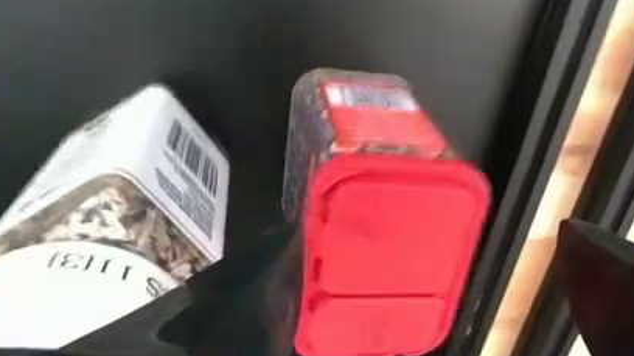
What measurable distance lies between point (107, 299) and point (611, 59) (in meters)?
0.210

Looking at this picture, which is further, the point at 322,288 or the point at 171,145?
the point at 171,145

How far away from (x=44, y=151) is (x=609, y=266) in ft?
0.627

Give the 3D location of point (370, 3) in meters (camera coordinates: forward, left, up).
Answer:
(0.187, -0.020, 0.065)

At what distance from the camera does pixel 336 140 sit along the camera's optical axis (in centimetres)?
12.3

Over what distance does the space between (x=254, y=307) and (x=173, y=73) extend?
133 millimetres

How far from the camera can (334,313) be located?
0.126m

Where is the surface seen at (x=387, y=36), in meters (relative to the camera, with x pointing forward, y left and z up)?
(0.193, -0.028, 0.055)

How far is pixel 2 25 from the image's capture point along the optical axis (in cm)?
17.7

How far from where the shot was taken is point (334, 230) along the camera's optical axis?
117 mm

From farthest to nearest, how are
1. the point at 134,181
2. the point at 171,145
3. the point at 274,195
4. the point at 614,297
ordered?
the point at 274,195, the point at 171,145, the point at 134,181, the point at 614,297

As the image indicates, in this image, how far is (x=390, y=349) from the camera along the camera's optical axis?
0.135 m

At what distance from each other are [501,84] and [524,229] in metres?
0.067

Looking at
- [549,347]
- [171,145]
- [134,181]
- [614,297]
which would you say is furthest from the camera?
[549,347]

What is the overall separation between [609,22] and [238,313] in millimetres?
185

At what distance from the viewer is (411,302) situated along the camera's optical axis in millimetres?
129

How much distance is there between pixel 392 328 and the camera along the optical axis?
0.132m

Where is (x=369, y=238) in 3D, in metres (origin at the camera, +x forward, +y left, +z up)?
(0.120, -0.013, -0.014)

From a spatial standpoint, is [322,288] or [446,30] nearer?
[322,288]

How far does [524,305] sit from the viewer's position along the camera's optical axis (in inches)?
10.38

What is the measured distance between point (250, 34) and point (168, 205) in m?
0.086

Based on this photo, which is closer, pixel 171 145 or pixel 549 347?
pixel 171 145

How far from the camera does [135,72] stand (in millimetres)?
189
